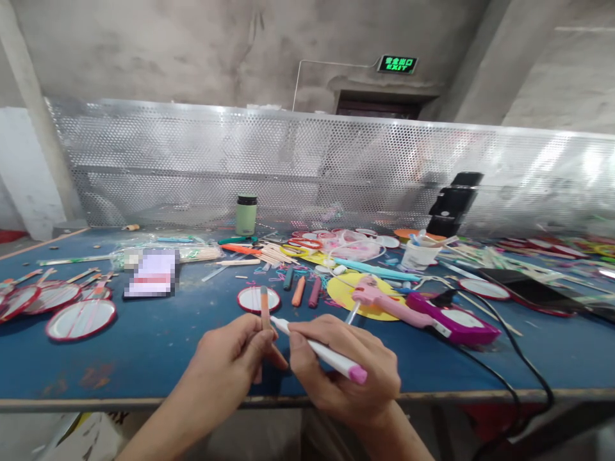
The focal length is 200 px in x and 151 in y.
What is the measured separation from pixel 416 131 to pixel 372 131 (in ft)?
0.487

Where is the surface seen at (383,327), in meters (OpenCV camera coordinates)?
(0.107, 0.191, 0.334)

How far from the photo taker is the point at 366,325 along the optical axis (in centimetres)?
32.9

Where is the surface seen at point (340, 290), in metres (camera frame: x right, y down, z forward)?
(0.058, 0.152, 0.410)

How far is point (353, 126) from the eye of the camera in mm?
686

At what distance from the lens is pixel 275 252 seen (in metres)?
0.543

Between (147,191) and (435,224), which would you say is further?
(435,224)

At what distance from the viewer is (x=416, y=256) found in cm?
57.2

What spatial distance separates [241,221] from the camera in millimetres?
652

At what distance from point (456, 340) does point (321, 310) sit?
0.176m

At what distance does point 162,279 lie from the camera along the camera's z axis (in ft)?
1.044

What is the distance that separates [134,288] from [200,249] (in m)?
0.193

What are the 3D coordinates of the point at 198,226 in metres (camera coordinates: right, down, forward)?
(-0.416, -0.021, 0.692)

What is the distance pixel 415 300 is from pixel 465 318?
6.2 cm

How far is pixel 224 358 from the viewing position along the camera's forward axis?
162 mm

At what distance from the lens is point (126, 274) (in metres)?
0.319

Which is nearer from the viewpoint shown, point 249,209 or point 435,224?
point 249,209

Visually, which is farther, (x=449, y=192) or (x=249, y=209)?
(x=449, y=192)

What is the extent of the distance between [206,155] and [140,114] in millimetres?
215

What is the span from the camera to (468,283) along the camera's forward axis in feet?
1.778

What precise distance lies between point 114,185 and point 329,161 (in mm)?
741

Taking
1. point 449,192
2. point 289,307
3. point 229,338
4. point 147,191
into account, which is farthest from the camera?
point 449,192

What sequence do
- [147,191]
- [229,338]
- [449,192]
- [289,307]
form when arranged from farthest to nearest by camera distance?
[449,192], [147,191], [289,307], [229,338]
